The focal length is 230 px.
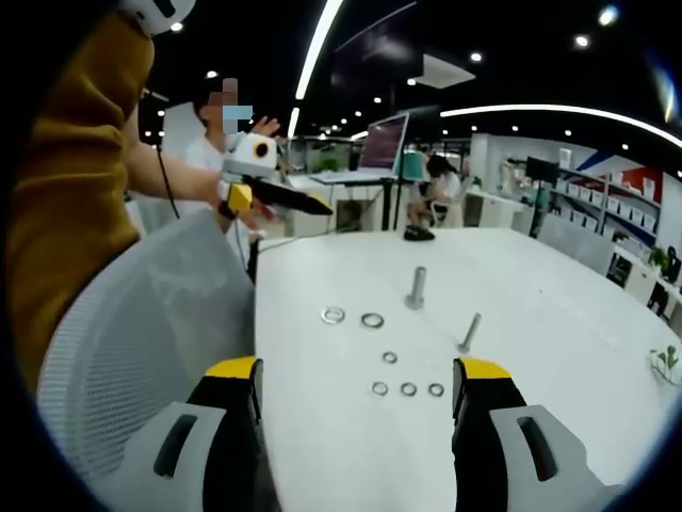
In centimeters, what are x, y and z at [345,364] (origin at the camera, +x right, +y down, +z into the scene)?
(-0.3, 11.9, 24.3)

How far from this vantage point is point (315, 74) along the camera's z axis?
2788 millimetres

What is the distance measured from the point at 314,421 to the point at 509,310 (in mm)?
370

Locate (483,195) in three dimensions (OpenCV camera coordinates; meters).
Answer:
(1.877, -0.913, 2.657)

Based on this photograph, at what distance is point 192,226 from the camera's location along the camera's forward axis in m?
0.28

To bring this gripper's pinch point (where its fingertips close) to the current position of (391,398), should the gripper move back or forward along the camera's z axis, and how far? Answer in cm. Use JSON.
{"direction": "forward", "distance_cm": 7.4}

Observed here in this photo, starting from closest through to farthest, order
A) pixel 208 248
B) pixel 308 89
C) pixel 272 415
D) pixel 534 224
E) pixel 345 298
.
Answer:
pixel 272 415 < pixel 208 248 < pixel 345 298 < pixel 534 224 < pixel 308 89

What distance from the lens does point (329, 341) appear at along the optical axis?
278 millimetres

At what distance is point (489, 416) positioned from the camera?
7.3 centimetres

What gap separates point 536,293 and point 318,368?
49.2 centimetres

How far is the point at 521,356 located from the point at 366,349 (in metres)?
0.23

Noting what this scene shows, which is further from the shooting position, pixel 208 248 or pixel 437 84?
pixel 437 84

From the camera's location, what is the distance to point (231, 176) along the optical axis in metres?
0.27

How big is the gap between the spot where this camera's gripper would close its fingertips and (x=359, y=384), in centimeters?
11.6

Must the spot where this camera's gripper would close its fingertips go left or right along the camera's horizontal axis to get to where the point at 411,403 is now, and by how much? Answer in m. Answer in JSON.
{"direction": "right", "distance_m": 0.061}

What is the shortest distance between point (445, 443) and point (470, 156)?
5.08 m

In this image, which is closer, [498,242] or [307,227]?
[498,242]

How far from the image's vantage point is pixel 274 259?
0.51m

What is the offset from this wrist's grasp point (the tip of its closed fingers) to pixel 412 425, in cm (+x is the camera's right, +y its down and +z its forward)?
(5.7, 9.4, 4.2)

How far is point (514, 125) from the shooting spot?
9.421 ft

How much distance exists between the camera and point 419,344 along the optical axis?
0.27 m

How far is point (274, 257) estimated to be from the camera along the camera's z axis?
520 millimetres

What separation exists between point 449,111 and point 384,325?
481.4 centimetres

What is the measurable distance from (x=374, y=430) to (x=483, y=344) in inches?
7.78

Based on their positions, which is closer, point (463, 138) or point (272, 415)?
point (272, 415)

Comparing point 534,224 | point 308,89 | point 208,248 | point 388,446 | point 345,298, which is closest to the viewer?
point 388,446

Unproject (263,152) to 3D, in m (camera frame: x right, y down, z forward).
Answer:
(-0.123, -0.158, 0.284)
